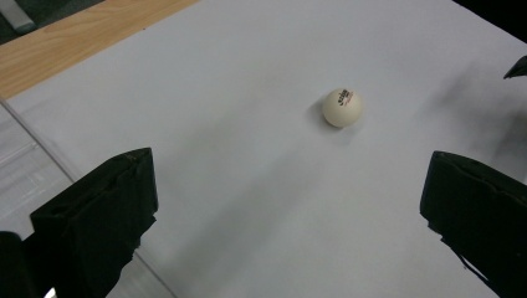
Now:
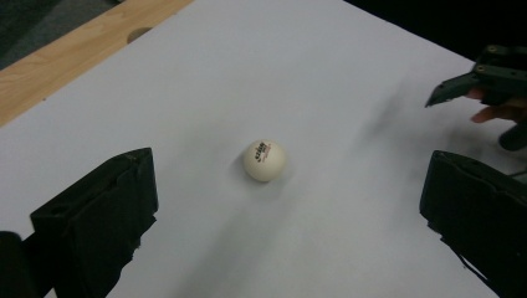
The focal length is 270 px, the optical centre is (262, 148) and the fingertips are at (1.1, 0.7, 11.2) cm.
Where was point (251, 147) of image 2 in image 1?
[334, 92]
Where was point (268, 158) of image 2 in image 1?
[350, 103]
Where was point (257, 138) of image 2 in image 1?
[339, 87]
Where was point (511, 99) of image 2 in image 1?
out of view
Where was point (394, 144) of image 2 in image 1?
[458, 117]
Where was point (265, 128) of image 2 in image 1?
[347, 80]
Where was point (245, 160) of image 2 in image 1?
[324, 105]
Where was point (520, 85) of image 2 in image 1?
out of view
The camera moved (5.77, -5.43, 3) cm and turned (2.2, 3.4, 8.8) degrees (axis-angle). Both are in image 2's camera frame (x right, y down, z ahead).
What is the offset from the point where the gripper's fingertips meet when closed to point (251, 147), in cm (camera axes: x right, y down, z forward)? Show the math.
Match in image 1: (334, 92)
Lens distortion: small
Without the rotation = (334, 92) rotated by (-2.2, -3.4, -8.8) degrees = (308, 94)
Shift in x = 308 - 251 = 57 px
Pixels from centre = 308 - 262 = 46 px
Depth = (focal length × move right - pixels from centre × move ahead) / shift = (270 × 5.77 - 46 × 3) / 57 = (1557.9 - 138) / 57 = 1419.9 / 57 = 24.9 cm
Right of the camera = (x - centre x) × depth / focal length = (251 - 262) × 24.9 / 270 = -1.0 cm
Down from the camera = (y - centre y) × depth / focal length = (147 - 148) × 24.9 / 270 = -0.1 cm
Offset = (right, down, depth) - fingertips = (-1.0, -0.1, 24.9) - (1.1, 0.7, 11.2) = (-2.1, -0.8, 13.7) cm
If I closed now, would that point be between the fingertips? no
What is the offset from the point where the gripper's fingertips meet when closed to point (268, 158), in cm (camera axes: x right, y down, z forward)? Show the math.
Match in image 1: (350, 103)
Lens distortion: small
Without the rotation = (350, 103) rotated by (-2.2, -3.4, -8.8) degrees = (325, 103)
Shift in x = 325 - 268 = 57 px
Pixels from centre = 325 - 262 = 63 px
Depth = (focal length × move right - pixels from centre × move ahead) / shift = (270 × 5.77 - 63 × 3) / 57 = (1557.9 - 189) / 57 = 1368.9 / 57 = 24.0 cm
Right of the camera = (x - centre x) × depth / focal length = (268 - 262) × 24.0 / 270 = 0.5 cm
Down from the camera = (y - centre y) × depth / focal length = (158 - 148) × 24.0 / 270 = 0.9 cm
Offset = (right, down, depth) - fingertips = (0.5, 0.9, 24.0) - (1.1, 0.7, 11.2) = (-0.6, 0.2, 12.8) cm
If I closed now, would that point be between the fingertips? no
